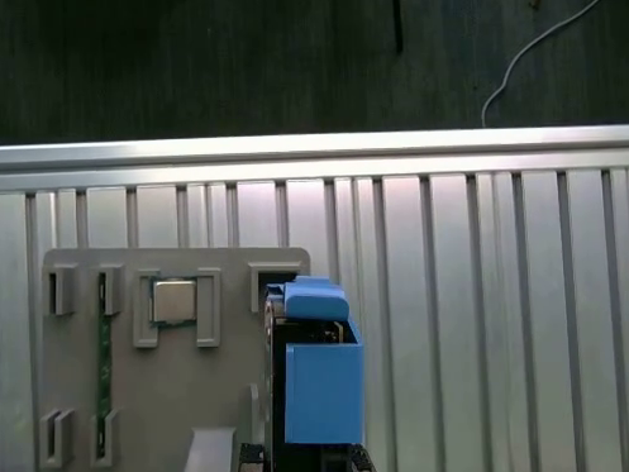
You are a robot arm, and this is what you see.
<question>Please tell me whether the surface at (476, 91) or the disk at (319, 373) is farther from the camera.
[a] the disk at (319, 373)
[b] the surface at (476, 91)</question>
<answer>[b]</answer>
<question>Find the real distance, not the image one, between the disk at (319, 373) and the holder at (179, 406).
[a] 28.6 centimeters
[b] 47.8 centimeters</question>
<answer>[a]</answer>
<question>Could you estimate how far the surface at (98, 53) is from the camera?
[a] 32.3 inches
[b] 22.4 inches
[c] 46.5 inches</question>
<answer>[c]</answer>
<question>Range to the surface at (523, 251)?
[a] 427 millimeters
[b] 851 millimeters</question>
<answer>[a]</answer>
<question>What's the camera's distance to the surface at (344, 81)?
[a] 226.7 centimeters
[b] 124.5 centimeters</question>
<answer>[b]</answer>
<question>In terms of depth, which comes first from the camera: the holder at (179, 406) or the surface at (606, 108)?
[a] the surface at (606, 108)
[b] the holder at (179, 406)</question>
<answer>[b]</answer>
